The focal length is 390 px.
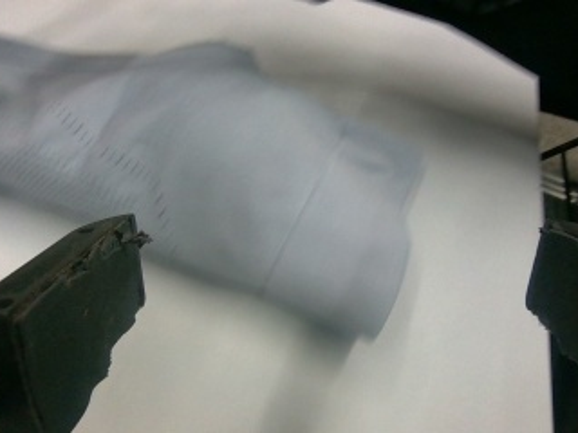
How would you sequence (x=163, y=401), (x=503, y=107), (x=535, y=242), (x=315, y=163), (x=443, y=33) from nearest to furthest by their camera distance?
(x=163, y=401) < (x=315, y=163) < (x=535, y=242) < (x=503, y=107) < (x=443, y=33)

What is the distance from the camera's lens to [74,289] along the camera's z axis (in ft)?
0.221

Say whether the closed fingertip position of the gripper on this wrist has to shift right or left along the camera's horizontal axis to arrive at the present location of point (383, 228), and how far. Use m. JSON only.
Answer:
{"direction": "right", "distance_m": 0.035}

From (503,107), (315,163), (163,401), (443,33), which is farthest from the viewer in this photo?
(443,33)

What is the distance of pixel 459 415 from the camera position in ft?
0.599

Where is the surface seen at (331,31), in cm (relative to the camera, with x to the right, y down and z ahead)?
(4.2, -18.2, 38.5)

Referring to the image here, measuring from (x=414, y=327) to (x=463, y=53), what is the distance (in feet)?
1.017

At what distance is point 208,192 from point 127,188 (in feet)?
0.133

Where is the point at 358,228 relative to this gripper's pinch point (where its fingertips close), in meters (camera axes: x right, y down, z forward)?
(0.022, -0.002, 0.077)

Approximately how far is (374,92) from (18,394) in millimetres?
322

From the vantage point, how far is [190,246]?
192mm

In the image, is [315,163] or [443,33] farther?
[443,33]

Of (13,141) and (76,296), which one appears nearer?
(76,296)

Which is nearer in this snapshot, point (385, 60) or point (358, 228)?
point (358, 228)

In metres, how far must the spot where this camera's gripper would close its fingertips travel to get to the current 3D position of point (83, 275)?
0.065

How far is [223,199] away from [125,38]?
0.233 m

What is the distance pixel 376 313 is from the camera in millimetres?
178

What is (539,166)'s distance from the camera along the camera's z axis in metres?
0.297

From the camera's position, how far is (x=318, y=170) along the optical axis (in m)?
0.203

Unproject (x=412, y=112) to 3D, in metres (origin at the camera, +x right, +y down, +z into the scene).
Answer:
(0.102, -0.086, 0.320)

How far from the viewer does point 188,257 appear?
19.4 cm

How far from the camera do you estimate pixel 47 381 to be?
61 millimetres

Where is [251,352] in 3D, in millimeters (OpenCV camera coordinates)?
(-18, 66, 190)

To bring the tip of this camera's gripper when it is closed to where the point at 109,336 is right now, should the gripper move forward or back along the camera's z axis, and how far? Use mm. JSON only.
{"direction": "back", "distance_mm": 36}

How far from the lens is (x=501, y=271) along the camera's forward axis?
0.235m

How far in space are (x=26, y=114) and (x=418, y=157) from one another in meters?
0.248

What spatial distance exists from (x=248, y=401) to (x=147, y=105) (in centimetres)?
15.3
